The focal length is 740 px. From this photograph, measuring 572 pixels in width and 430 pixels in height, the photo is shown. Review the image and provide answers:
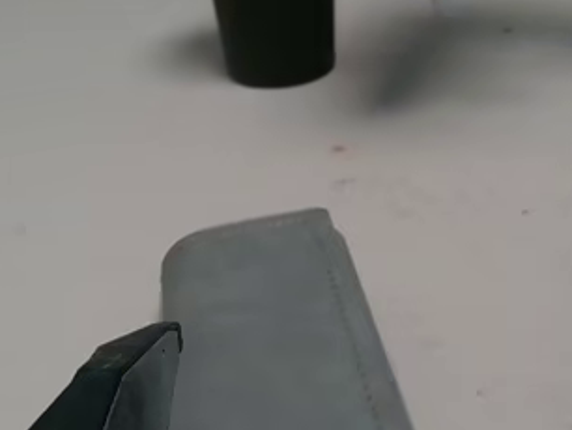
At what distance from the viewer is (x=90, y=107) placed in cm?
39.1

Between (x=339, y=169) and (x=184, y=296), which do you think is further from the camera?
(x=339, y=169)

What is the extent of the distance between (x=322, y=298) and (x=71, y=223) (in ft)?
0.456

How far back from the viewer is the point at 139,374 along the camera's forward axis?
100 mm

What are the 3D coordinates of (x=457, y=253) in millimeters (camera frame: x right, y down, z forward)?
(60, 14, 253)

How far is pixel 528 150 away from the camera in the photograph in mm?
308

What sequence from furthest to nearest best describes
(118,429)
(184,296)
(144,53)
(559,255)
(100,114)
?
(144,53) → (100,114) → (559,255) → (184,296) → (118,429)

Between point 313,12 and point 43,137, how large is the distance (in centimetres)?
14.7

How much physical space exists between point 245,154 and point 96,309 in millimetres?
112

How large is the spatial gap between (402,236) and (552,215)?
0.185 ft

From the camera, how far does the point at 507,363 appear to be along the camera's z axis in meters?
0.206

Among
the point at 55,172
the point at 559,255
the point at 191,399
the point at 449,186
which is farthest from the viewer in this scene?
the point at 55,172

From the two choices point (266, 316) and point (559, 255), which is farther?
point (559, 255)

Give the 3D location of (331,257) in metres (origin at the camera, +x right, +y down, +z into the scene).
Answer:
(0.013, 0.012, 0.210)

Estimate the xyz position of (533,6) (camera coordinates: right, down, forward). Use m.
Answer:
(0.156, -0.130, 0.461)

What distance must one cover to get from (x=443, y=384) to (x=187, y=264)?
8.1 cm

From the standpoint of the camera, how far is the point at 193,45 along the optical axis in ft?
1.497

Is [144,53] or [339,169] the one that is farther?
[144,53]

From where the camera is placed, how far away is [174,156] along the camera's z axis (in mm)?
336

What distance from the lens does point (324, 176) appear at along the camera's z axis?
307mm

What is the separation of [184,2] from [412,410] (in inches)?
16.05

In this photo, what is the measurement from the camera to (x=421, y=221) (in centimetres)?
27.2

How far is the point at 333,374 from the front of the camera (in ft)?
0.561
